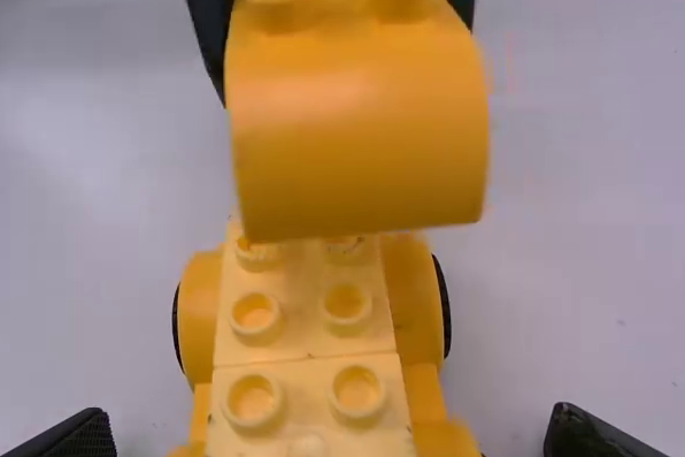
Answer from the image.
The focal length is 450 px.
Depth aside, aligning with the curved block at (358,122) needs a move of 0 cm right and 6 cm up.
